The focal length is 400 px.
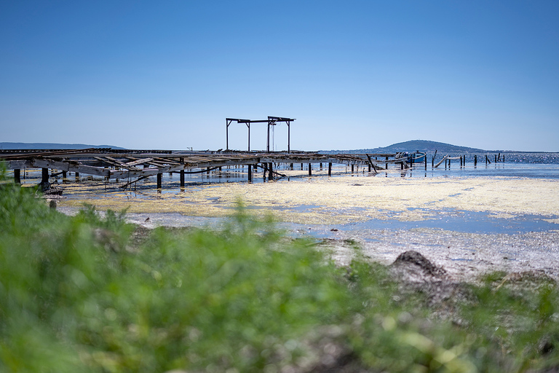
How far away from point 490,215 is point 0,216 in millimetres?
10239

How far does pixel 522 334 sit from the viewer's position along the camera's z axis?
2586 mm

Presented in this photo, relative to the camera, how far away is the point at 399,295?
3170 mm

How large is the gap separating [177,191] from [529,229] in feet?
38.4

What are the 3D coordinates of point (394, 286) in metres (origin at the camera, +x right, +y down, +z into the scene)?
(0.83, 0.72, 2.85)

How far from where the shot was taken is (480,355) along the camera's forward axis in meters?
1.89

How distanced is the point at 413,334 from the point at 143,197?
1295cm

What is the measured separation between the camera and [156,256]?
2238 mm

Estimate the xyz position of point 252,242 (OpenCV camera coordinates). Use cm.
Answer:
(-14, 29, 207)

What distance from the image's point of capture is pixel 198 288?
4.91 ft

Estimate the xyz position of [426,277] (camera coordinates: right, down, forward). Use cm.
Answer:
(153, 95, 412)

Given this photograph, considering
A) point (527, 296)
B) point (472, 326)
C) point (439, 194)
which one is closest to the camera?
point (472, 326)

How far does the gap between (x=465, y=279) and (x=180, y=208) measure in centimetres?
809

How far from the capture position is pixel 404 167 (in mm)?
43844

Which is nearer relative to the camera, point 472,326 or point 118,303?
point 118,303

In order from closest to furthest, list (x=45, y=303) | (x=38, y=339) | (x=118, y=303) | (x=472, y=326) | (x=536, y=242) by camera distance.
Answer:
(x=38, y=339) < (x=118, y=303) < (x=45, y=303) < (x=472, y=326) < (x=536, y=242)

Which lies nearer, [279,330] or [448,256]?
[279,330]

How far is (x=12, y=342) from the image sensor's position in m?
1.30

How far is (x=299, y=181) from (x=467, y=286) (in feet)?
63.5

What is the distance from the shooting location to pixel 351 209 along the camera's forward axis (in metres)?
11.1

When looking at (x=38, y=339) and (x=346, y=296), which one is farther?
(x=346, y=296)

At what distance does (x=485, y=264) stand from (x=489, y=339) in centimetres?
326

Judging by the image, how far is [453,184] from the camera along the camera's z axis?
66.9 feet
